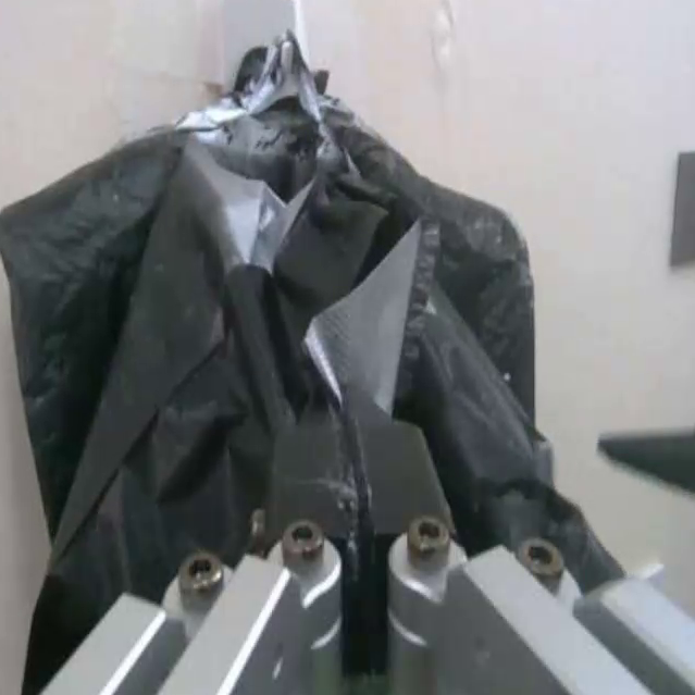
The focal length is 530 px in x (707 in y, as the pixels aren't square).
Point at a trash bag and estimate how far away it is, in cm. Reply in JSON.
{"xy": [249, 270], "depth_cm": 20.3}
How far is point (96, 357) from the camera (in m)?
0.25
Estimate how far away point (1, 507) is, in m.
0.29
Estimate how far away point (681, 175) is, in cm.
52.9
